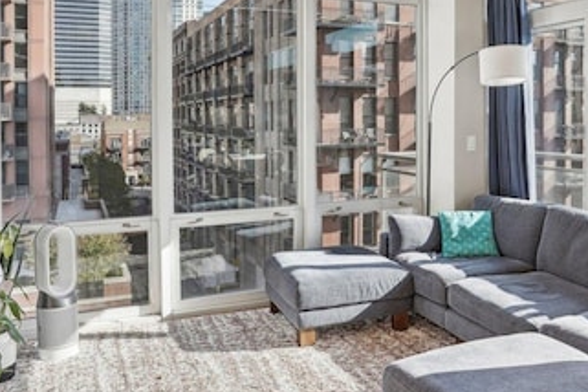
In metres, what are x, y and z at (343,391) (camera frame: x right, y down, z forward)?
(0.28, 1.01, 3.33)

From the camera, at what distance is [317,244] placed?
5.01 metres

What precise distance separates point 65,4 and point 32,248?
1.68m

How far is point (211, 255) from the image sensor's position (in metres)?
4.79

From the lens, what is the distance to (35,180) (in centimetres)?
434

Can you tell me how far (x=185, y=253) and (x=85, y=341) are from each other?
2.93 ft

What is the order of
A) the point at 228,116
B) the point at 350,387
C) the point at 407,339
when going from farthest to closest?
1. the point at 228,116
2. the point at 407,339
3. the point at 350,387

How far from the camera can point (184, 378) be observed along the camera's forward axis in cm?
359

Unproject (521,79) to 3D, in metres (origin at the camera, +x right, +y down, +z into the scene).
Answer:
(1.52, -0.77, 3.85)

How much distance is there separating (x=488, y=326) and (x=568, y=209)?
1080 mm

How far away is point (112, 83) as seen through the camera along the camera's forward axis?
4.37 m

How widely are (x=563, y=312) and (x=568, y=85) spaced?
2060 mm

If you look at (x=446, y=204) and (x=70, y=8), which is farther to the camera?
(x=446, y=204)

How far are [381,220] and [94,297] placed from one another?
2293mm

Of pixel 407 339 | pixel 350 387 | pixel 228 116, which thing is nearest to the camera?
pixel 350 387

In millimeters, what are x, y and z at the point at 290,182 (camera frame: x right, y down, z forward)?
(-16, -121, 4925)

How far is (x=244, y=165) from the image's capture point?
15.7 ft

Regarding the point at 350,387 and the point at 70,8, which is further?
the point at 70,8

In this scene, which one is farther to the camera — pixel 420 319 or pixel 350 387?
pixel 420 319

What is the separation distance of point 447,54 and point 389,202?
53.4 inches

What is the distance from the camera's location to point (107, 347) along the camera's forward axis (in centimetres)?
409

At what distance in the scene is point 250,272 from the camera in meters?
4.90

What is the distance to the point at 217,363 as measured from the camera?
148 inches
